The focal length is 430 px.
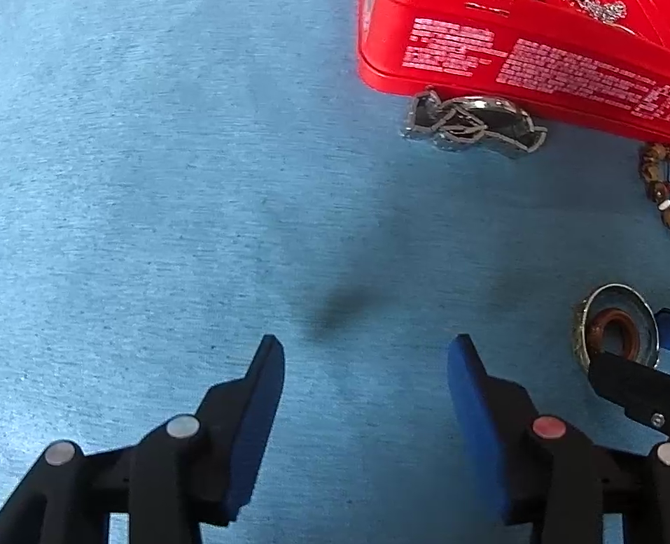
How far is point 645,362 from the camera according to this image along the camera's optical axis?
150mm

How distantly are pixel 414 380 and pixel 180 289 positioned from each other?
0.286 feet

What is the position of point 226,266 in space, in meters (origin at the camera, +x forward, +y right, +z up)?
(0.150, -0.039, 0.002)

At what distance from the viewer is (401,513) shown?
128mm

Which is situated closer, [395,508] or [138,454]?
[138,454]

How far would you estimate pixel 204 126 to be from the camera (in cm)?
16.8

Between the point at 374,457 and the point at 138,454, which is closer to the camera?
the point at 138,454

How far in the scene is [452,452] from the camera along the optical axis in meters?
0.136

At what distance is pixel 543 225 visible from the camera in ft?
0.547

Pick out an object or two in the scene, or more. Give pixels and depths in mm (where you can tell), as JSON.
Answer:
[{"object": "blue cloth", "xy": [119, 169], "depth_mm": 159}, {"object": "bangle", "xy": [619, 335]}]

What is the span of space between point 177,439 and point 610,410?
0.158 metres

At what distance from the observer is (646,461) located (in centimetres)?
6.2

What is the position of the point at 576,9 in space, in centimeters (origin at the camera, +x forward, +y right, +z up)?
(22.5, 16.7, 18.3)

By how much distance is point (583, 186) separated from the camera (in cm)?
17.6

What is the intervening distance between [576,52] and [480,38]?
0.143 feet

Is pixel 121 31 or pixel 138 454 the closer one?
pixel 138 454

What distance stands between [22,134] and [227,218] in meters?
0.122

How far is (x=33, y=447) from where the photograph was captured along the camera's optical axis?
0.399 ft
